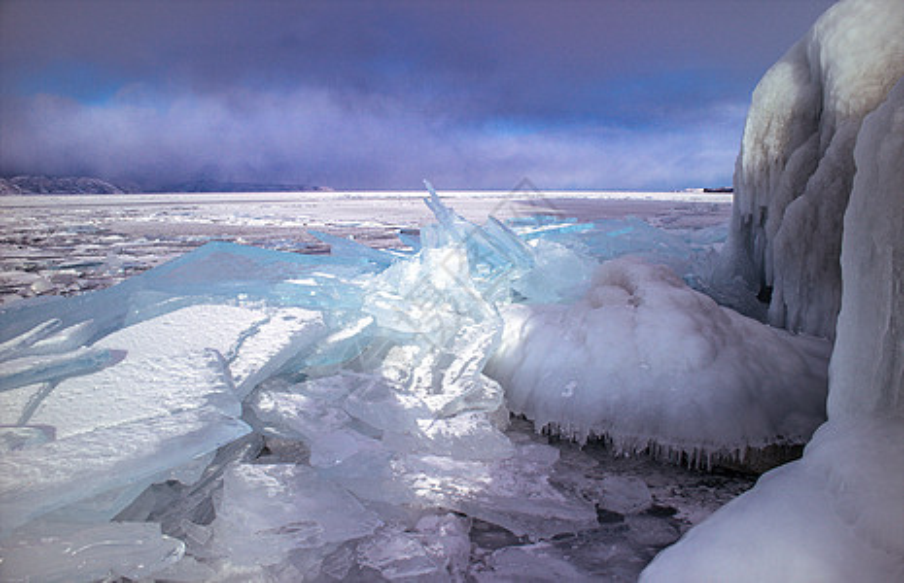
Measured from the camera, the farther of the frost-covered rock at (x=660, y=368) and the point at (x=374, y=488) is the frost-covered rock at (x=660, y=368).
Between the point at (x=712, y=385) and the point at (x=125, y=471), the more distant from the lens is the point at (x=712, y=385).
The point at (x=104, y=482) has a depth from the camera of 2.40 metres.
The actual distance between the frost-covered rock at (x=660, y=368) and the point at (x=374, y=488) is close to 1.74 metres.
